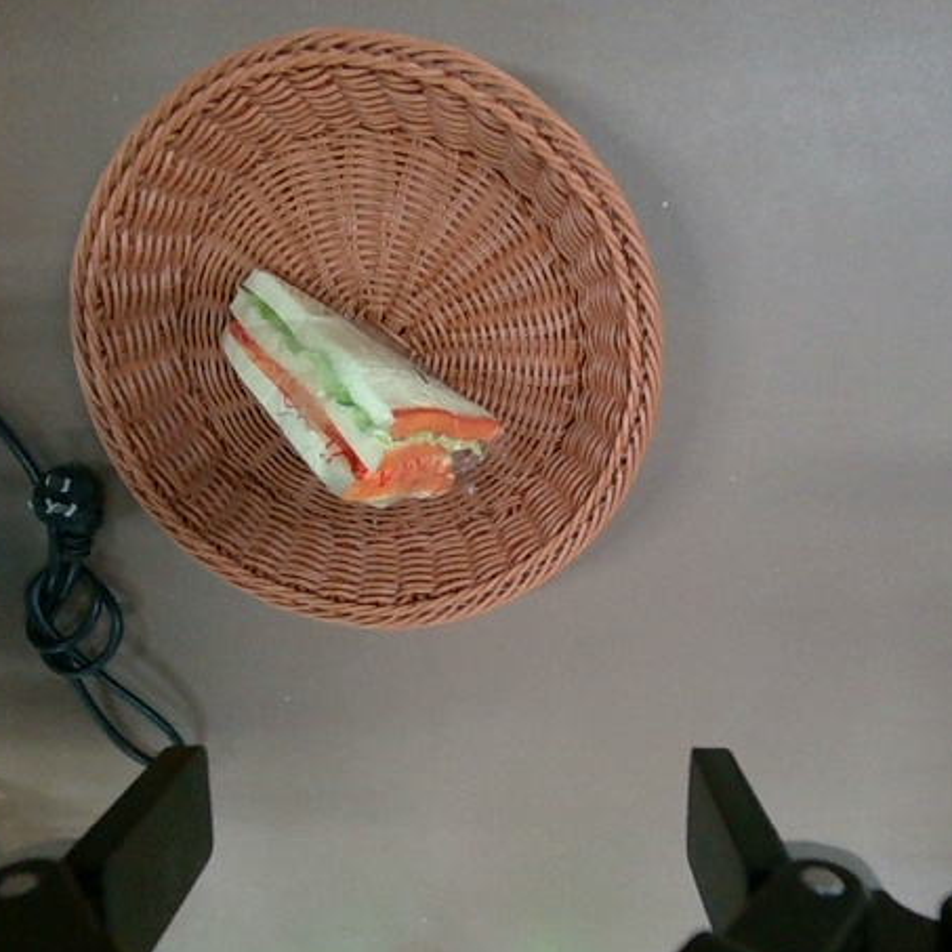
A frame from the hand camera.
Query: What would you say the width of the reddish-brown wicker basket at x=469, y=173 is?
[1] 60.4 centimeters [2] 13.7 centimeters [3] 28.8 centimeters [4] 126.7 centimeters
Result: [3]
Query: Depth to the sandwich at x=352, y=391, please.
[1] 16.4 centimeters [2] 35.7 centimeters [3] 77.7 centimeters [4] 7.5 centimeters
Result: [2]
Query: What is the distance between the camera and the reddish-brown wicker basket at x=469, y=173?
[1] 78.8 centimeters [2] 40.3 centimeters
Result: [2]
